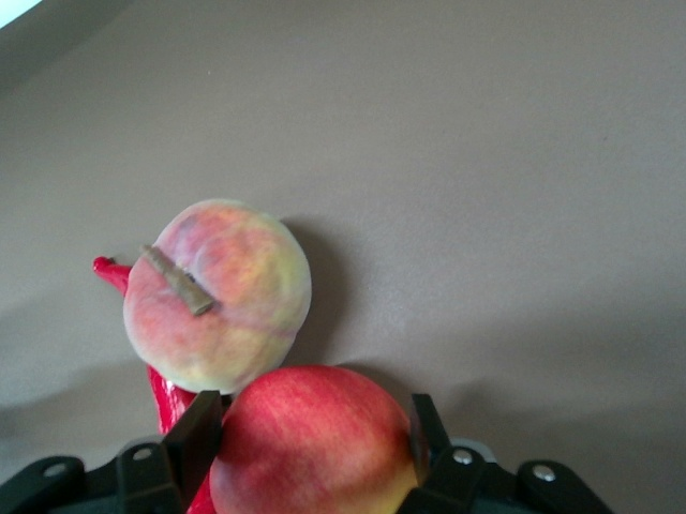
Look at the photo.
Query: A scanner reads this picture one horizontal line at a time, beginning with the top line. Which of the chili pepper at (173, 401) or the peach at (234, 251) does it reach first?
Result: the peach
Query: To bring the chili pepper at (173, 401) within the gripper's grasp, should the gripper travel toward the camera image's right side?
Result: no
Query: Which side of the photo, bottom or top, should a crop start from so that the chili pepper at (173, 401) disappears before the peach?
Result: bottom
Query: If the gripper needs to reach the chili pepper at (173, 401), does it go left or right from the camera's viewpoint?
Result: left
